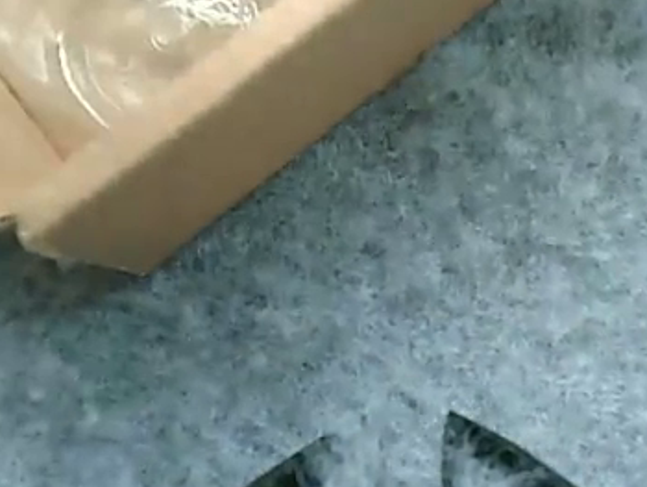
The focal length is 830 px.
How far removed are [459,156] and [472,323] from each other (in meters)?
0.027

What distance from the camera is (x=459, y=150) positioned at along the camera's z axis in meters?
0.136

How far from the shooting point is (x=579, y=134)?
13.4 cm

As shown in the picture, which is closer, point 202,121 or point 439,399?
point 202,121

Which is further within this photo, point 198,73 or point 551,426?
point 551,426

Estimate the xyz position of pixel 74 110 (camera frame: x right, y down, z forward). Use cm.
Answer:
(-4.1, -2.2, 14.6)

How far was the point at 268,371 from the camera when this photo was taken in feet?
0.444

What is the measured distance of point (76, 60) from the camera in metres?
0.147

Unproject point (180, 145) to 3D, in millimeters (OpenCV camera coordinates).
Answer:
(-17, -11, 102)

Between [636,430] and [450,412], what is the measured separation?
3.0 centimetres

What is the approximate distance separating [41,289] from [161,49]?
44 millimetres

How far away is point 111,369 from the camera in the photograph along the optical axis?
13.9 centimetres

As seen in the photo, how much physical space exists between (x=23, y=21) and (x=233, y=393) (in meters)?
0.072

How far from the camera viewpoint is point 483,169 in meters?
0.135

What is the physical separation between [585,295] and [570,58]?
0.039 meters

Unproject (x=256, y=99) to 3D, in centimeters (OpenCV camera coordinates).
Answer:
(-0.8, -1.7, 10.5)

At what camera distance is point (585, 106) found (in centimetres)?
13.5

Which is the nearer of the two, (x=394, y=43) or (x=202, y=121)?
(x=202, y=121)

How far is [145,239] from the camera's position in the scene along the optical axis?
0.122 meters

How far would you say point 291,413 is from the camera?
134 millimetres
